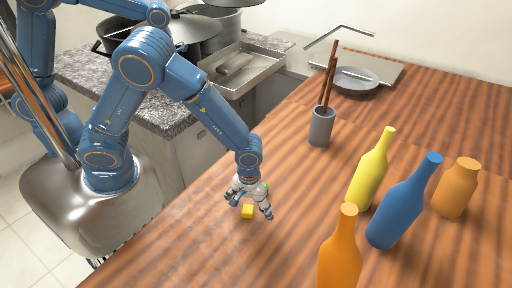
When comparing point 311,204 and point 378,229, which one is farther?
point 311,204

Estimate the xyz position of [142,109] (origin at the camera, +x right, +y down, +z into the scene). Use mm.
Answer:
(-563, -171, 1355)

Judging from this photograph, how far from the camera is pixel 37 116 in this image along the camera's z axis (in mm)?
729

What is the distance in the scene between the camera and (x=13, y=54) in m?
0.63

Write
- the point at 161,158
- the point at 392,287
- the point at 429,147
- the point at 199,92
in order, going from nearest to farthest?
1. the point at 199,92
2. the point at 392,287
3. the point at 429,147
4. the point at 161,158

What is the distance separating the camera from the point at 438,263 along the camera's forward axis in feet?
2.52

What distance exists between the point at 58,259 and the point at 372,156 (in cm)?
194.7

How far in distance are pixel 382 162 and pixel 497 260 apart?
0.43 m

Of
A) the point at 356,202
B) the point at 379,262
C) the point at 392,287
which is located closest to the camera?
the point at 392,287

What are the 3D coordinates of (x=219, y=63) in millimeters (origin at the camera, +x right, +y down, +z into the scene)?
(-229, -506, 1718)

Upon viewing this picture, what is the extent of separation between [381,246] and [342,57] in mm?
1313

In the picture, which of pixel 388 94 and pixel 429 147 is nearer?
pixel 429 147

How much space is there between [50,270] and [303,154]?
1.71 meters

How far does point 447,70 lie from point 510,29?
1.126ft

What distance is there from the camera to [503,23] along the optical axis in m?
1.48

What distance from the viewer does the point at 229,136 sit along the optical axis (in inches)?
24.35

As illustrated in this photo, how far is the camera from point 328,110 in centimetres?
108.6

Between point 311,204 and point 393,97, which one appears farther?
point 393,97

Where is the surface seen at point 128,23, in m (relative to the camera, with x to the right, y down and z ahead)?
(-0.778, -0.735, 1.668)

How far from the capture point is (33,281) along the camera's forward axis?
5.283ft

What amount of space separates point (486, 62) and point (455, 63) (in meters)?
0.15

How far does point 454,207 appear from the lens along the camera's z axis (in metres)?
0.84

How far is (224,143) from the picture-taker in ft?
2.08
